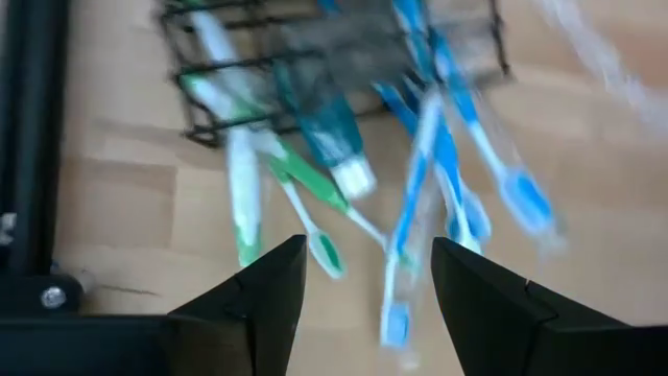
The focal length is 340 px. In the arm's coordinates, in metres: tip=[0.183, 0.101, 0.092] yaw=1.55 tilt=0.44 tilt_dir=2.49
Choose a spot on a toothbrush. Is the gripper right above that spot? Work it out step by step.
Toothbrush: at (320, 244)
Spot straight below the gripper: (310, 222)
Offset right in the picture: about 0.003 m
Offset up in the picture: about -0.012 m
Picture right, in the arm's axes = (cos(yaw), sin(yaw)) = (cos(1.55), sin(1.55)) = (0.021, 1.000)
Picture up, in the arm's axes = (-sin(yaw), cos(yaw)) = (-1.000, 0.021)
Move = offset right * picture right + offset up * picture up = 0.003 * (0.021, 1.000) + (-0.012) * (-1.000, 0.021) = (0.012, 0.003) m
Goal = tip + move = (0.183, 0.101) + (0.012, 0.003) = (0.195, 0.104) m
Length of the move = sqrt(0.012^2 + 0.003^2) = 0.012 m
Lined up (within 0.02 m)? 0.012 < 0.02, so yes
